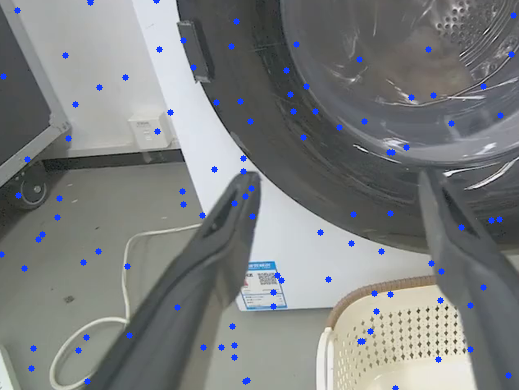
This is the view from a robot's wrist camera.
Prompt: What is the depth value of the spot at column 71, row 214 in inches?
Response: 44.8

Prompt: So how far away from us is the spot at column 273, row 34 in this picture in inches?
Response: 16.0

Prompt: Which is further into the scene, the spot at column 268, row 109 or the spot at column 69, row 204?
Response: spot at column 69, row 204

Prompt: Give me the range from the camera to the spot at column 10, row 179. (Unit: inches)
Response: 44.9

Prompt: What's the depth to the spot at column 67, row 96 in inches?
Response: 46.8

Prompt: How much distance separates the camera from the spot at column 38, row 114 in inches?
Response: 45.0

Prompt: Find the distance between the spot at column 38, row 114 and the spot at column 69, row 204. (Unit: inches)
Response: 9.7

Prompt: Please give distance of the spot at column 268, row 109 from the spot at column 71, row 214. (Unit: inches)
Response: 34.1

